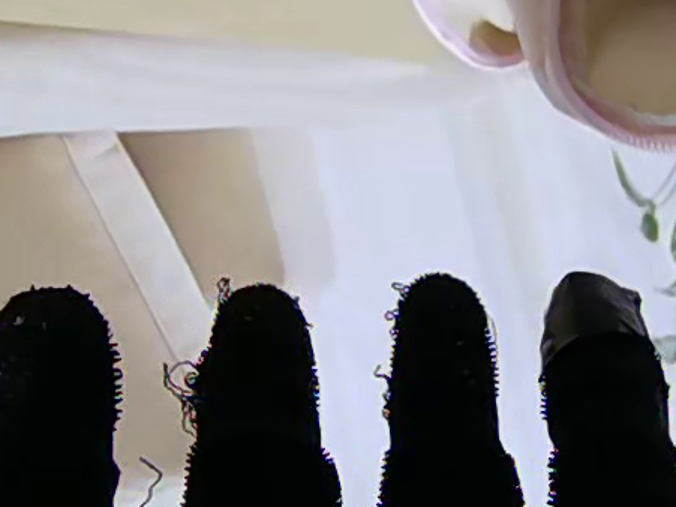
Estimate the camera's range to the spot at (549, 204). 784mm
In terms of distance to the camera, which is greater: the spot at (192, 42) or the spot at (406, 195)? the spot at (406, 195)
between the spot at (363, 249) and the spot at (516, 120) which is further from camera the spot at (516, 120)
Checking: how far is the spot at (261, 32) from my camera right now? 521mm
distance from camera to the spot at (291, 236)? 588mm
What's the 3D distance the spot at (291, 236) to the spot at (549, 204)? 311mm
